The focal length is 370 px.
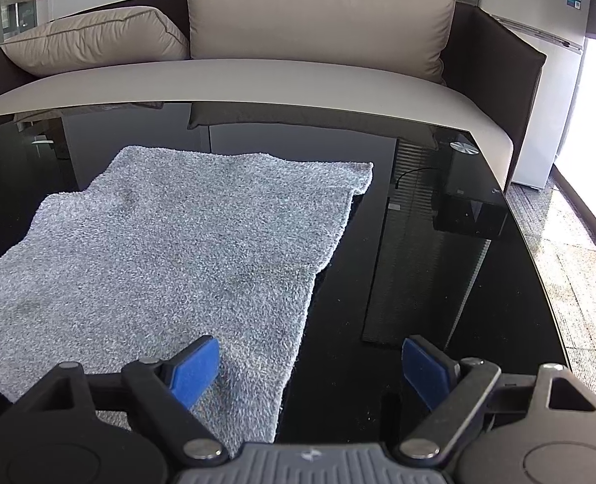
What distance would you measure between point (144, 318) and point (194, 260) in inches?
2.09

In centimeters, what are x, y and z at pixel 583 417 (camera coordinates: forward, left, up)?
(5.0, -5.7, -3.5)

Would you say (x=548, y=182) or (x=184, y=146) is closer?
(x=184, y=146)

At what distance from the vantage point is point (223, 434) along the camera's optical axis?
0.14 m

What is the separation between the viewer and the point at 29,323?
17.6 cm

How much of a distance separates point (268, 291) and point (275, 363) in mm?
48

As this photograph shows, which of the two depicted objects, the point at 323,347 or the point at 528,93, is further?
the point at 528,93

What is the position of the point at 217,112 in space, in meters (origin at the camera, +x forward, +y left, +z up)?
(0.498, 0.116, 0.187)

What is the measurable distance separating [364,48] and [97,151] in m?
0.95

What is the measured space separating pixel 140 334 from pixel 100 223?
0.413ft

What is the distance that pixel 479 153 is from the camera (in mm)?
418

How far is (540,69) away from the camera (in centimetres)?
54.1

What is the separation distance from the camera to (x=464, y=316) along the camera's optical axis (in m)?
0.20

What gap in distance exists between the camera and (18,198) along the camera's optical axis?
0.31m

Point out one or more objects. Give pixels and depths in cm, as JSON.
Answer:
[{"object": "sofa", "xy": [264, 87], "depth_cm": 76.2}, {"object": "dark box", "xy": [468, 216], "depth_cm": 29.2}, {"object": "silver fridge", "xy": [542, 42], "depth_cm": 102.1}, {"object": "towel", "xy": [175, 250], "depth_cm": 23.4}]

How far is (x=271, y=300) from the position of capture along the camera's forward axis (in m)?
0.20

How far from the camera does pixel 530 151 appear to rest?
4.210ft

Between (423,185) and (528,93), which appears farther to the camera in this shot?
(528,93)
